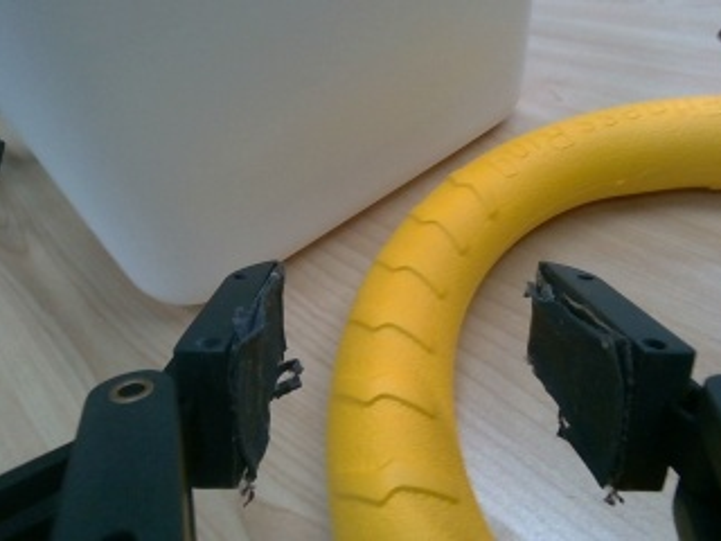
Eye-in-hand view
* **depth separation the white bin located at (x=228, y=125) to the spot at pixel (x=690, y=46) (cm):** 14.8
